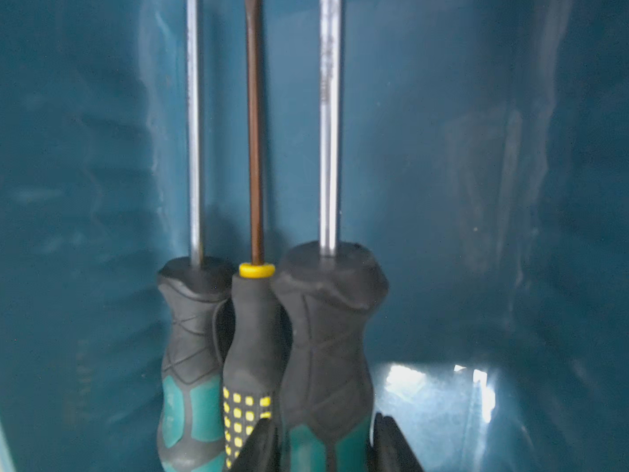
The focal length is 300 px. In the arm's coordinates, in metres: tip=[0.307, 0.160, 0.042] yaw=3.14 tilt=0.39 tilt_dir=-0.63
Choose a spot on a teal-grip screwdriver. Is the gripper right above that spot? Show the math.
Teal-grip screwdriver: pixel (194, 279)
Going straight down, the gripper lands at: (327, 421)
Error right in the picture ≈ -0.054 m
Error up in the picture ≈ 0.036 m
Picture right, in the arm's axes = (cos(yaw), sin(yaw)) = (cos(3.14), sin(3.14)) = (-1.000, 0.002)
Picture up, in the arm's axes = (-sin(yaw), cos(yaw)) = (-0.002, -1.000)
Move = error right × picture right + error up × picture up = -0.054 × (-1.000, 0.002) + 0.036 × (-0.002, -1.000) = (0.054, -0.036) m
Goal = tip + move = (0.307, 0.160) + (0.054, -0.036) = (0.361, 0.124) m
Length of the move = √(0.054² + (-0.036)²) = 0.065 m
Lined up (within 0.02 m)? 0.065 ≥ 0.02, so no
